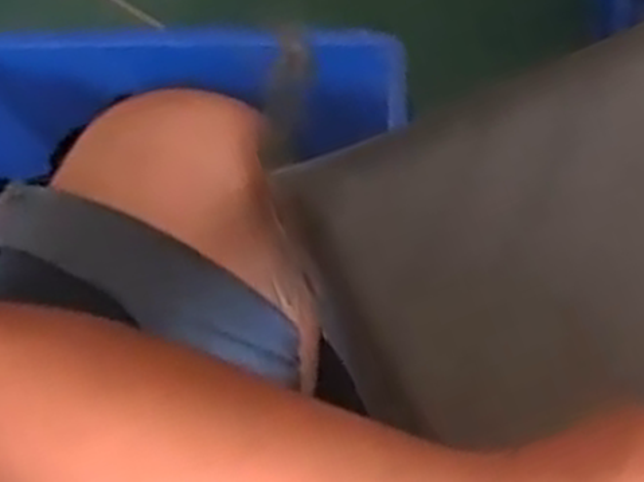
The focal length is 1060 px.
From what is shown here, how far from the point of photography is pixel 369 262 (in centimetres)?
51.6

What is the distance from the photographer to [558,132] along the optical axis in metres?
0.512

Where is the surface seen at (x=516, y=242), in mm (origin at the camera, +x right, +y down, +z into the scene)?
(95, 1, 506)

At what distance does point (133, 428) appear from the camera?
408 mm

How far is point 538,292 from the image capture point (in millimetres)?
501

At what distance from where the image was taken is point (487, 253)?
1.665ft

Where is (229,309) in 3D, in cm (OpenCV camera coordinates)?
(-4.5, 3.5, 58.4)

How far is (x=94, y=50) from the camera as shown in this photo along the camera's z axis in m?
1.193

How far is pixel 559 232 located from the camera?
0.502 meters

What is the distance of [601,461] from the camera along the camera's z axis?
1.217 feet

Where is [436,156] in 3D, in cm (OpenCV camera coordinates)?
(5.7, -4.2, 52.2)

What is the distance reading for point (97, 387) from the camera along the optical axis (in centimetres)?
41.8
